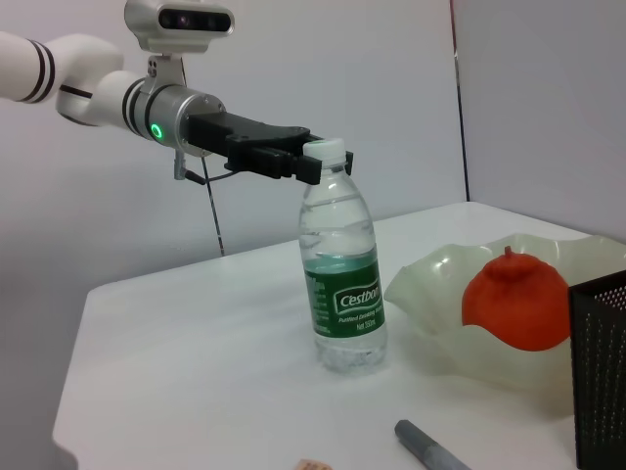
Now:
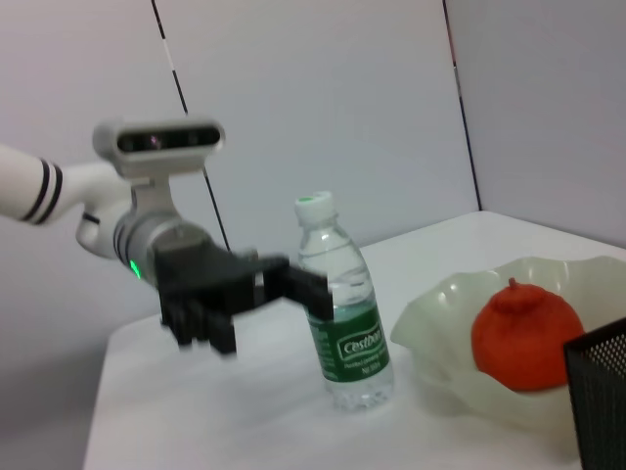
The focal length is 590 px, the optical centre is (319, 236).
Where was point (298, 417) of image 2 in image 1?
[286, 370]
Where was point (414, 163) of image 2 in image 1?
[407, 148]
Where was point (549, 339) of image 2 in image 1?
[541, 305]
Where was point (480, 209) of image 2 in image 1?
[468, 200]
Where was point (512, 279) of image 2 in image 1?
[508, 248]
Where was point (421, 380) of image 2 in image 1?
[409, 343]
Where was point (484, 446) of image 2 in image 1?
[473, 401]
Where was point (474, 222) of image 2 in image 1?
[462, 211]
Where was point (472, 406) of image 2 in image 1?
[462, 365]
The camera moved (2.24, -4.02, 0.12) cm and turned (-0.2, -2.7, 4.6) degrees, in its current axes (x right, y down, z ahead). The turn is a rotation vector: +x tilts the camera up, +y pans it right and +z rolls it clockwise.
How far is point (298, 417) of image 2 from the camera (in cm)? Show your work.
In image 1: (286, 370)
Lens distortion: small
Corrected for the turn = (286, 370) rotated by (0.2, 2.7, -4.6) degrees = (325, 369)
Parallax in y = 369 - 417 = -48 px
Pixels from centre = 369 - 236 = 133 px
Depth = (focal length * move down - pixels from centre * move ahead) / parallax = (590 * (-4.02) - 133 * 0.12) / (-48) = (-2371.8 - 15.96) / (-48) = -2387.76 / (-48) = 49.7 cm
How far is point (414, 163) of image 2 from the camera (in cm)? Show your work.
In image 1: (407, 148)
Lens distortion: small
Corrected for the turn = (407, 148) rotated by (0.2, 2.7, -4.6) degrees = (428, 137)
Parallax in y = 137 - 163 = -26 px
Pixels from centre = 137 - 236 = -99 px
Depth = (focal length * move down - pixels from centre * move ahead) / parallax = (590 * (-4.02) - (-99) * 0.12) / (-26) = (-2371.8 - (-11.88)) / (-26) = -2359.92 / (-26) = 90.8 cm
